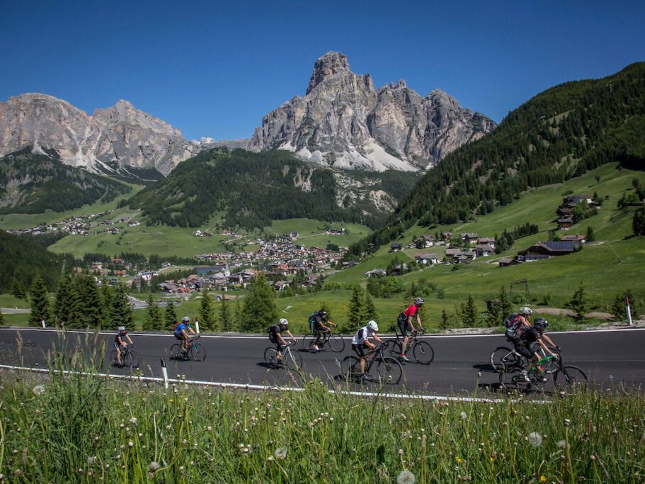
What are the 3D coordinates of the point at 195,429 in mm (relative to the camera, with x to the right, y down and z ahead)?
(-1364, 2011, 4416)

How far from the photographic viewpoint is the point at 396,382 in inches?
562

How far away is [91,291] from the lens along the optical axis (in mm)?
52442

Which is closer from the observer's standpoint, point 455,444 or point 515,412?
point 455,444

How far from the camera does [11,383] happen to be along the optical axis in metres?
5.40

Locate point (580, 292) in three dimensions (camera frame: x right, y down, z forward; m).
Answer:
(24.48, 4.82, 39.68)

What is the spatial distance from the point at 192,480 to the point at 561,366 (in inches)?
506

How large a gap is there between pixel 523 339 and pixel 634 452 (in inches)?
436

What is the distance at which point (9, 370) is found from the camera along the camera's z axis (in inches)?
250

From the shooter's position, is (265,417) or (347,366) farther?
(347,366)

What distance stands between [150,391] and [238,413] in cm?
137

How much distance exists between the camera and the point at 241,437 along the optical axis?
4235 millimetres

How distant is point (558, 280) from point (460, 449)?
3135 inches

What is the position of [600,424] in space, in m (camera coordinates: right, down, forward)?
(2.92, 1.92, 4.38)

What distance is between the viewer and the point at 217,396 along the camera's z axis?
18.3ft

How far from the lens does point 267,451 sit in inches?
141

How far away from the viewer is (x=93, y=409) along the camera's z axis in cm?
399

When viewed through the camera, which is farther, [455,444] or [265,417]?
[265,417]

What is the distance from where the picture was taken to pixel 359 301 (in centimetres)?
4066

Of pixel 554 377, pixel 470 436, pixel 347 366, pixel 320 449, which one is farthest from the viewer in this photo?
pixel 347 366

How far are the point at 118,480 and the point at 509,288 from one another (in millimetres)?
80417

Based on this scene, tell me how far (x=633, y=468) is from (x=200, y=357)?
20.7 m

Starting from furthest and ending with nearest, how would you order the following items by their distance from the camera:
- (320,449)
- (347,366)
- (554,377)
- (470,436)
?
1. (347,366)
2. (554,377)
3. (470,436)
4. (320,449)
